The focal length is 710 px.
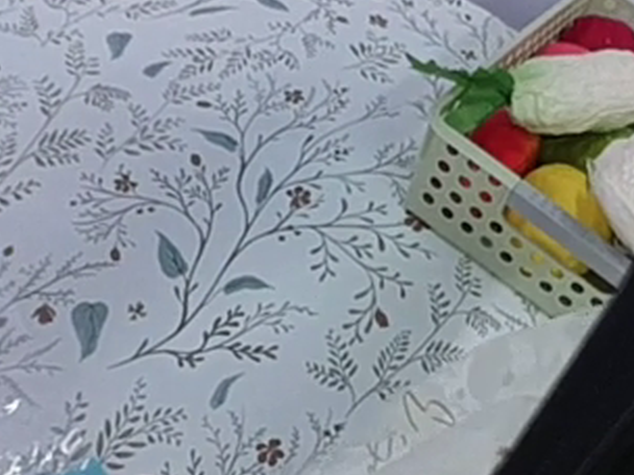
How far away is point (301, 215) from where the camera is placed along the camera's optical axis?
16.85 inches

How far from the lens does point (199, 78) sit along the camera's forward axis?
0.482 m

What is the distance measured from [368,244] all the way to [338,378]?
3.63 inches

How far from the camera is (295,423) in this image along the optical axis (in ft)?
1.139

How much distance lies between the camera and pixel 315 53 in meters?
0.524

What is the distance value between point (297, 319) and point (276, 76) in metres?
0.197

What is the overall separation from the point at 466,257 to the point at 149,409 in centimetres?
21.3

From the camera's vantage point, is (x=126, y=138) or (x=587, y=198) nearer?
(x=587, y=198)

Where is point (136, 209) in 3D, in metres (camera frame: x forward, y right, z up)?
(0.407, -0.105, 0.017)

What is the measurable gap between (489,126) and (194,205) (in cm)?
18.1

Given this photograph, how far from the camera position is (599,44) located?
1.638ft

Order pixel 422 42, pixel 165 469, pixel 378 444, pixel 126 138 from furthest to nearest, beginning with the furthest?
1. pixel 422 42
2. pixel 126 138
3. pixel 378 444
4. pixel 165 469

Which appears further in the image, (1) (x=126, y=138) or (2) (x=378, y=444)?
(1) (x=126, y=138)

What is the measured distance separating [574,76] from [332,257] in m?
0.180

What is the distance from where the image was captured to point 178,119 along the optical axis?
17.93 inches

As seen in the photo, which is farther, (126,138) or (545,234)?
(126,138)

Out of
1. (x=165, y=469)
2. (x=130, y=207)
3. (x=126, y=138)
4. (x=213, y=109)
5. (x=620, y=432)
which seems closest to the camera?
(x=620, y=432)

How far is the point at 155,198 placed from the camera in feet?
1.358

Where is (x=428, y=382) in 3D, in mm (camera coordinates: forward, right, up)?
(377, 60, -79)

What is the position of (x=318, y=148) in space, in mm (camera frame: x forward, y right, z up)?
(464, 0, 58)

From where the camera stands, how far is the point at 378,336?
38.7 centimetres

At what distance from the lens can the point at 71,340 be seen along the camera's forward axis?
0.350 metres

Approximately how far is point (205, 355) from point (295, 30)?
0.931ft
